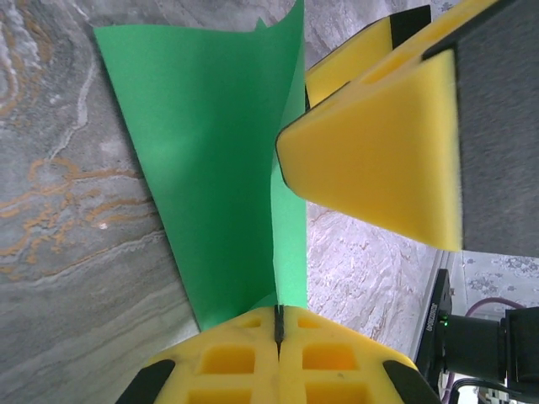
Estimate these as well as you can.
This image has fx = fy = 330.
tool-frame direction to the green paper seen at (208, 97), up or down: up
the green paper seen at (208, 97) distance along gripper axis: 3.7 cm
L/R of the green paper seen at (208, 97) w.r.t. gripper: left
